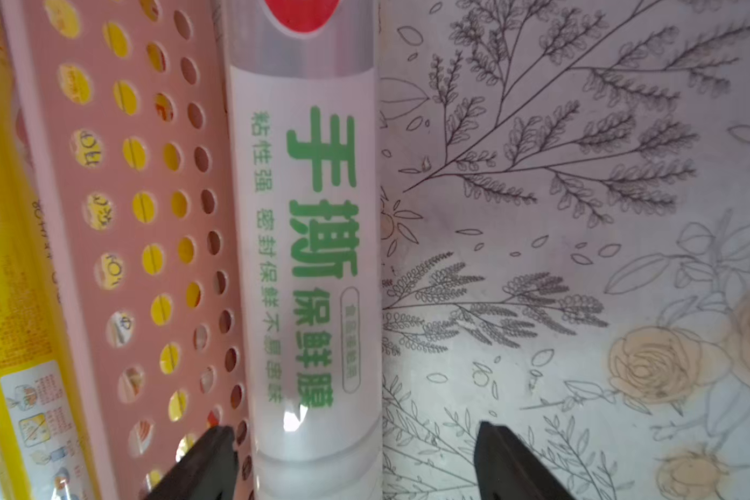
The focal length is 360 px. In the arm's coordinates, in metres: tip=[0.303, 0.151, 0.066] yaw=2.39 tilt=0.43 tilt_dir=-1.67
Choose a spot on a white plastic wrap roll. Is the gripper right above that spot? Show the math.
White plastic wrap roll: at (307, 241)
Going straight down, the gripper lands at: (375, 403)
Gap right in the image ≈ -0.017 m
Gap up in the image ≈ 0.051 m
Image right, in the arm's axes = (cos(yaw), sin(yaw)) = (cos(2.39), sin(2.39)) = (-0.731, 0.683)
Image up, in the arm's axes = (-sin(yaw), cos(yaw)) = (-0.683, -0.731)
Move = gap right × image right + gap up × image up = -0.017 × (-0.731, 0.683) + 0.051 × (-0.683, -0.731) = (-0.022, -0.049) m
Target = tip + move = (0.303, 0.151) + (-0.022, -0.049) = (0.281, 0.102) m
Distance to move = √((-0.022)² + (-0.049)²) = 0.054 m
Lined up (within 0.02 m)? 0.054 ≥ 0.02, so no
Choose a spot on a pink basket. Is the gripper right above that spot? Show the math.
Pink basket: at (76, 241)
Going straight down, the gripper lands at: (375, 403)
Gap right in the image ≈ -0.065 m
Gap up in the image ≈ 0.052 m
Image right, in the arm's axes = (cos(yaw), sin(yaw)) = (cos(2.39), sin(2.39)) = (-0.731, 0.683)
Image up, in the arm's axes = (-sin(yaw), cos(yaw)) = (-0.683, -0.731)
Move = gap right × image right + gap up × image up = -0.065 × (-0.731, 0.683) + 0.052 × (-0.683, -0.731) = (0.012, -0.082) m
Target = tip + move = (0.303, 0.151) + (0.012, -0.082) = (0.315, 0.069) m
Distance to move = √(0.012² + (-0.082)²) = 0.083 m
Lined up (within 0.02 m)? 0.083 ≥ 0.02, so no
